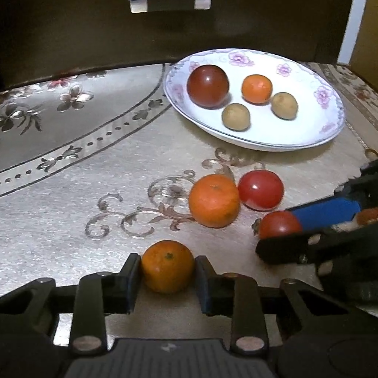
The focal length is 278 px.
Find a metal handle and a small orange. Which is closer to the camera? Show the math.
Metal handle: pixel (169, 2), depth ~ 24.6 cm
Small orange: pixel (168, 266), depth ~ 13.8 cm
Depths: 13.8 < 24.6
Answer: small orange
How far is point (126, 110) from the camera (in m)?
0.271
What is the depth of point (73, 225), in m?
0.186
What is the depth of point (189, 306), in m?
0.151
